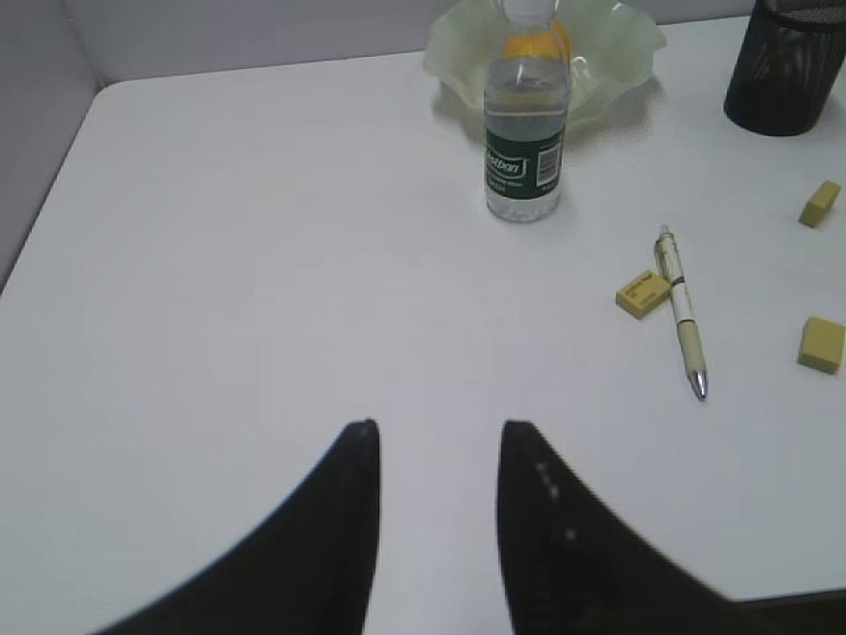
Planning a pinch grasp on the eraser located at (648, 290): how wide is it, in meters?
0.022 m
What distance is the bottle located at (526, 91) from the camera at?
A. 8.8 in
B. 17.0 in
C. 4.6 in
B
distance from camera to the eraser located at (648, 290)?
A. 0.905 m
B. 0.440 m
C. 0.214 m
B
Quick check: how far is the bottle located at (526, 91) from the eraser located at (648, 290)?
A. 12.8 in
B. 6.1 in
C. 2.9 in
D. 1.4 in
B
